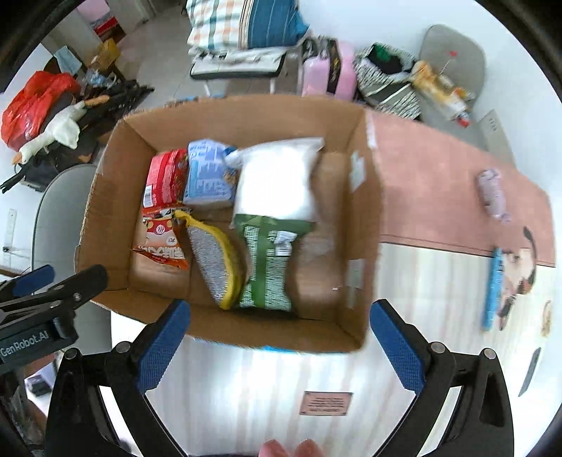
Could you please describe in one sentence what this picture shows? A wrist or hand-held camera looks down past black and blue gripper parts at a brown cardboard box holding several colourful packets on a table, with chairs and bags in the background.
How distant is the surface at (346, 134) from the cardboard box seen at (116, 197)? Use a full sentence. The cardboard box seen at (116, 197) and the surface at (346, 134) are 32.3 cm apart.
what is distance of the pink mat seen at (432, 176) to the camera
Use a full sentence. The distance from the camera to the pink mat seen at (432, 176) is 28.0 cm.
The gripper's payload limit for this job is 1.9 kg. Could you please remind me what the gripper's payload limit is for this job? 1.9 kg
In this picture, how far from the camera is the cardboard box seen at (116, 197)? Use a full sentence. Measured from the camera, the cardboard box seen at (116, 197) is 23.5 cm away.
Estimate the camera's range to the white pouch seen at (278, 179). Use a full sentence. The depth of the white pouch seen at (278, 179) is 22.3 cm.
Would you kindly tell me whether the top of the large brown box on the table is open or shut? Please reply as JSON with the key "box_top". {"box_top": "open"}
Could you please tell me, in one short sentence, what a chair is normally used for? A chair is normally used for sitting on.
